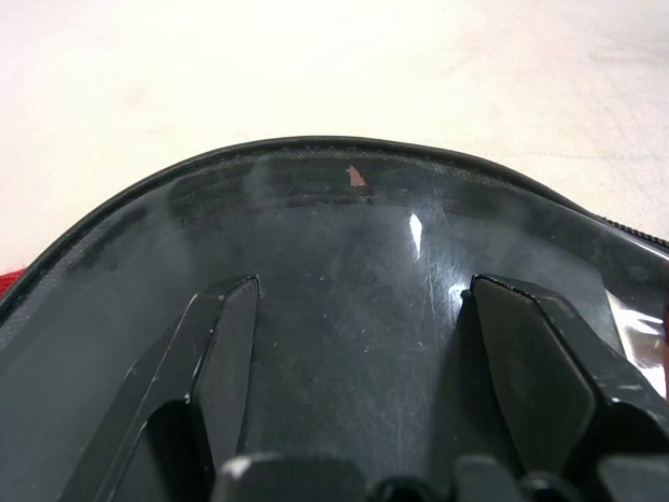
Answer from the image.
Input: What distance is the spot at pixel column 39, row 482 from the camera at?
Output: 83 millimetres
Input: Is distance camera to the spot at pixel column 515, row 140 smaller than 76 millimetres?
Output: No
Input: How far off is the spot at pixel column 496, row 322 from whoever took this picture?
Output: 93 millimetres
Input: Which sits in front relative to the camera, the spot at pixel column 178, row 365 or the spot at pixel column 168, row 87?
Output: The spot at pixel column 178, row 365
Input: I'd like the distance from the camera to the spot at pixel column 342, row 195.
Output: 129 millimetres
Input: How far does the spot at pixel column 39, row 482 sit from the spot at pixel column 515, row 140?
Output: 175 millimetres
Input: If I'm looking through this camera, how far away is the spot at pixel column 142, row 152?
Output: 167 millimetres
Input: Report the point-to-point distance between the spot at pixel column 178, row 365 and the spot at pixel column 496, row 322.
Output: 66 millimetres
